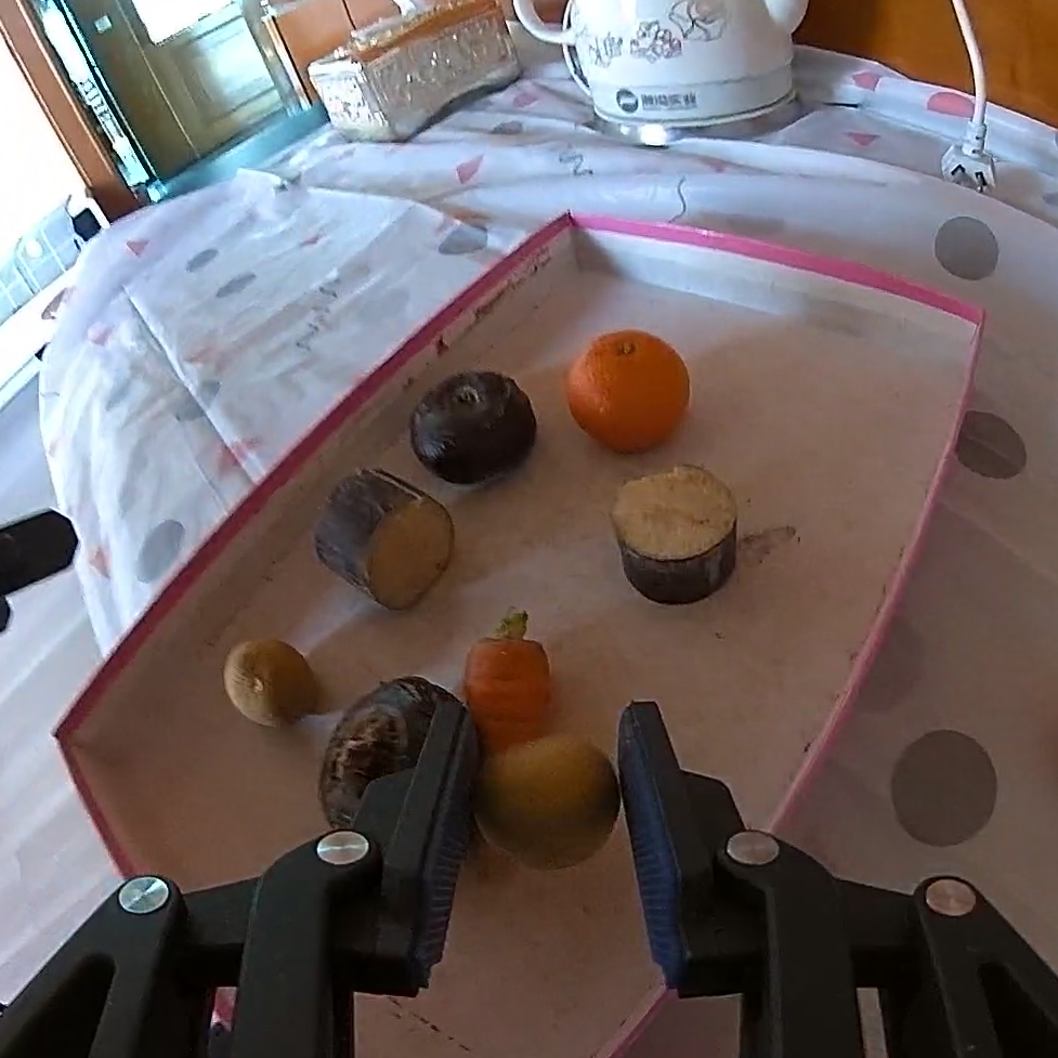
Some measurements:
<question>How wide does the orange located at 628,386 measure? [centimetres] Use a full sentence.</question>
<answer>From the image, the width of the orange located at 628,386 is estimated at 3.8 centimeters.</answer>
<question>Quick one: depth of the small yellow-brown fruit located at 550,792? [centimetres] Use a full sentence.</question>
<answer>The camera sees the small yellow-brown fruit located at 550,792 at a depth of 10.5 centimeters.</answer>
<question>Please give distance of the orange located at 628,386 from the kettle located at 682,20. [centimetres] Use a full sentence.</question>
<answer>The orange located at 628,386 and the kettle located at 682,20 sit about 29.8 centimeters from each other.</answer>
